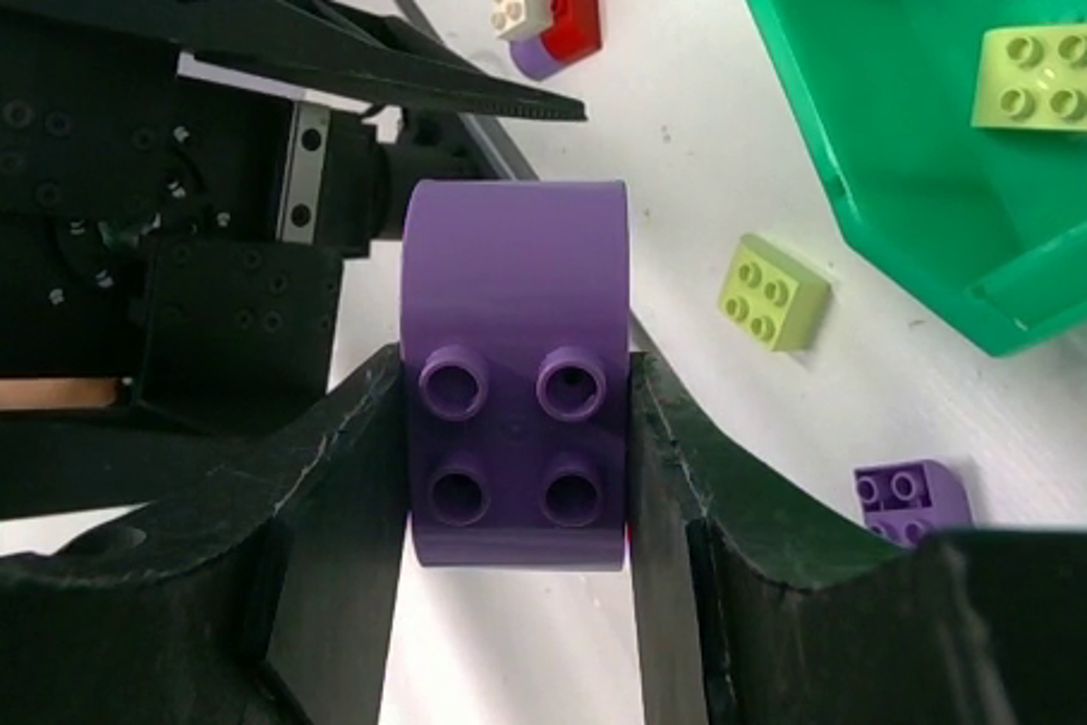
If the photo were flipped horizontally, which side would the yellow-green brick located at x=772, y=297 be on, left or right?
left
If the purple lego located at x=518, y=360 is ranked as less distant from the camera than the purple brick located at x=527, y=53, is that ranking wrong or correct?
correct
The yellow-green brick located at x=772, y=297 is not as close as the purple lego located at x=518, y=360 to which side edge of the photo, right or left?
left
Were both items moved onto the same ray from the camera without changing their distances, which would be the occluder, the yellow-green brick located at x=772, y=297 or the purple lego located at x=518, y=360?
the purple lego
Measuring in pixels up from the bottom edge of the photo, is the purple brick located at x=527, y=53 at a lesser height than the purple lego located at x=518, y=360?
no
